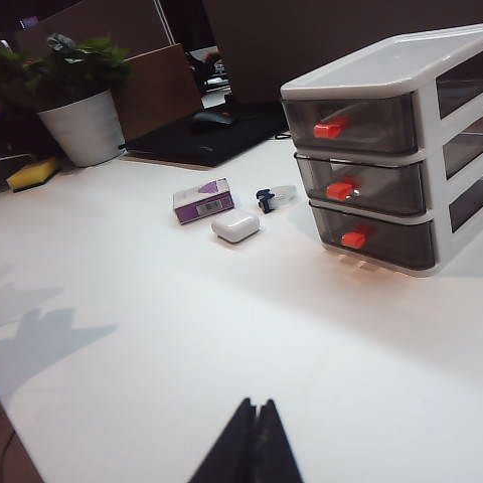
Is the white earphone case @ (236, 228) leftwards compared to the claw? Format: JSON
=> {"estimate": true}
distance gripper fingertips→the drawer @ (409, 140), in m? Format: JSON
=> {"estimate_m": 0.256}
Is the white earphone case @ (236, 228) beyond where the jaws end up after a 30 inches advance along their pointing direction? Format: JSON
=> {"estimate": false}
